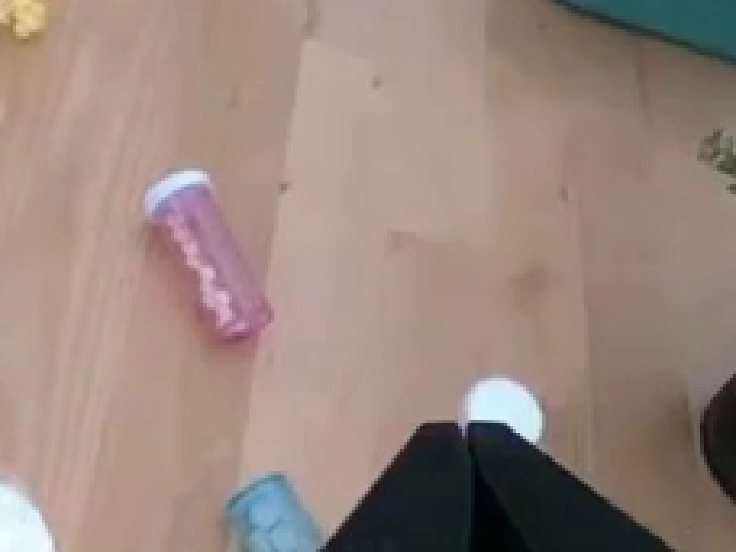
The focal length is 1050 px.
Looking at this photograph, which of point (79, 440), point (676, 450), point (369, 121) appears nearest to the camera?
point (79, 440)

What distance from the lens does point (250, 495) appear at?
1.098ft

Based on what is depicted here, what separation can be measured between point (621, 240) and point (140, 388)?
0.238 meters

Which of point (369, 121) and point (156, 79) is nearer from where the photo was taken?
point (156, 79)

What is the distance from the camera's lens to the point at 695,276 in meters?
0.490

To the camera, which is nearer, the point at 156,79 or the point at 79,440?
the point at 79,440

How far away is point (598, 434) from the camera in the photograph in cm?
41.8

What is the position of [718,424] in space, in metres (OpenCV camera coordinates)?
(0.142, 0.060, 0.424)

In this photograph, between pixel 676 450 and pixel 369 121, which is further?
pixel 369 121

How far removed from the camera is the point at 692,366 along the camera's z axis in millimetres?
457

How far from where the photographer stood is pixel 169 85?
44.1cm

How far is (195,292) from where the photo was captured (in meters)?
0.389

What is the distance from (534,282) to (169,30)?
0.635 feet

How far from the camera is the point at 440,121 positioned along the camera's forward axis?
0.486 m

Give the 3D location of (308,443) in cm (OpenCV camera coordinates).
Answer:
(-2.1, 6.0, 37.1)

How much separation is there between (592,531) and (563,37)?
50.6 cm

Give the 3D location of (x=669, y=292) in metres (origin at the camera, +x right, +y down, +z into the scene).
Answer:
(0.138, 0.008, 0.478)

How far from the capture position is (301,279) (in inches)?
16.13

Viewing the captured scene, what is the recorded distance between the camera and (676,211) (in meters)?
0.510

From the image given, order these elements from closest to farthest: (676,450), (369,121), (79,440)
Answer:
(79,440) < (676,450) < (369,121)

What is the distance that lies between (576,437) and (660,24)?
263 mm

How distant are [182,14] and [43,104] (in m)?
0.086
